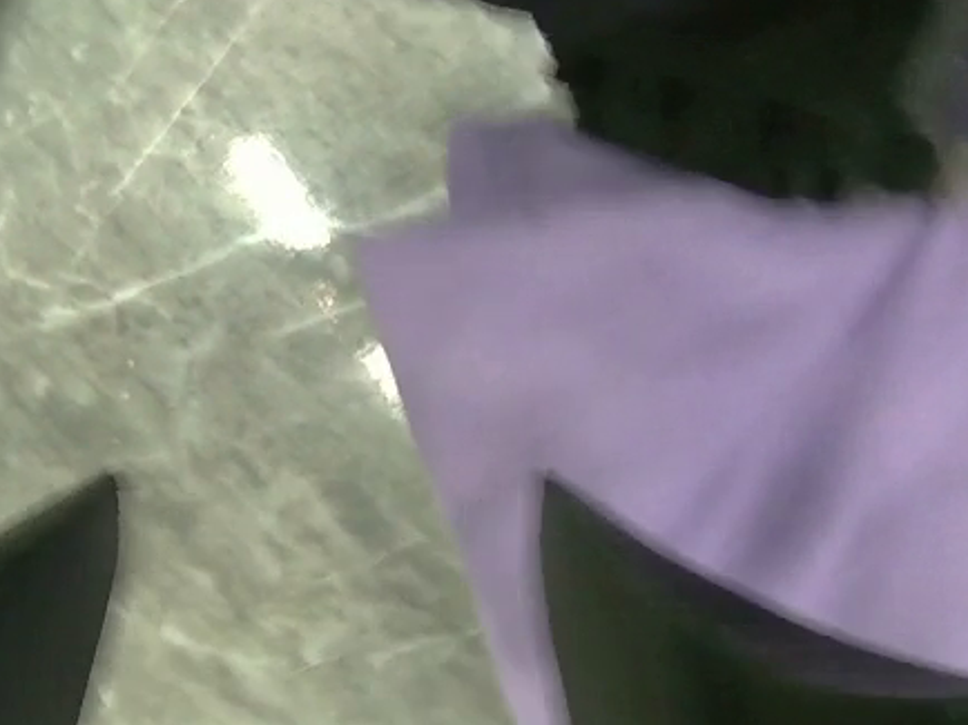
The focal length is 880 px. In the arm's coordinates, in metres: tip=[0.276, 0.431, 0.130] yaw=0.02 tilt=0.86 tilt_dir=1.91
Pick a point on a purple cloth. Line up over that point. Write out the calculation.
Purple cloth: pixel (797, 393)
Where the gripper would land: (474, 427)
Offset right in the image ≈ 0.083 m
Offset up in the image ≈ 0.012 m
Image right, in the arm's axes = (cos(yaw), sin(yaw)) = (cos(0.02), sin(0.02)) = (1.000, 0.020)
Image up, in the arm's axes = (-sin(yaw), cos(yaw)) = (-0.020, 1.000)
Move = offset right · image right + offset up · image up = 0.083 · (1.000, 0.020) + 0.012 · (-0.020, 1.000) = (0.083, 0.014) m
New position = tip + move = (0.276, 0.431) + (0.083, 0.014) = (0.359, 0.445) m
Distance to move = √(0.083² + 0.014²) = 0.084 m
Lined up before moving (within 0.02 m)? 0.084 ≥ 0.02, so no
